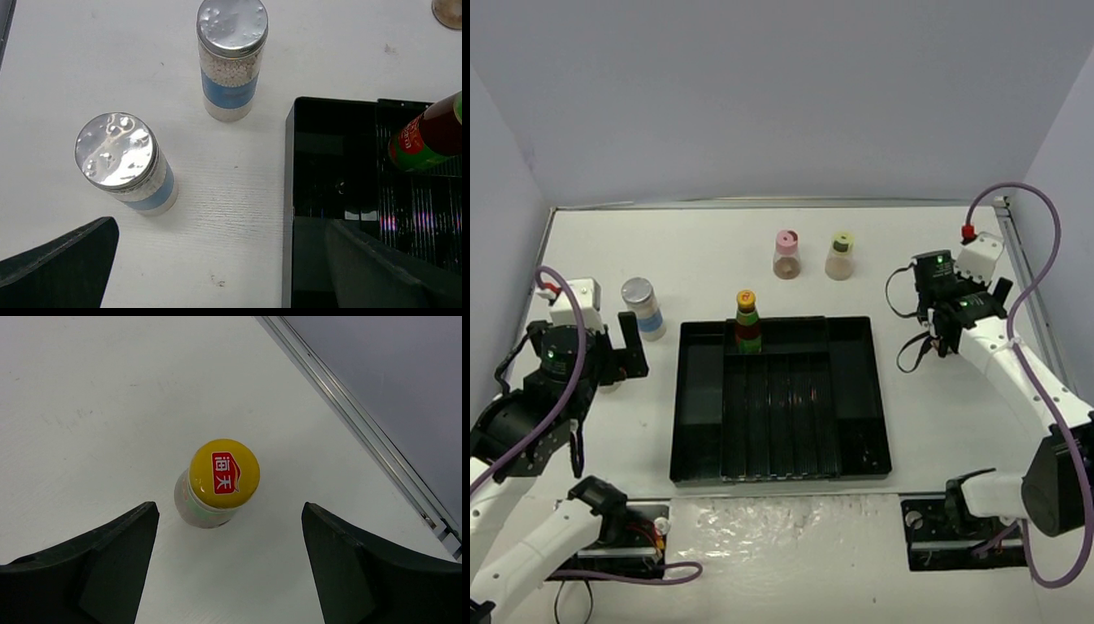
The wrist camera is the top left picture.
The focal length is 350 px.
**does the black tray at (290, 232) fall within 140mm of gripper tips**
no

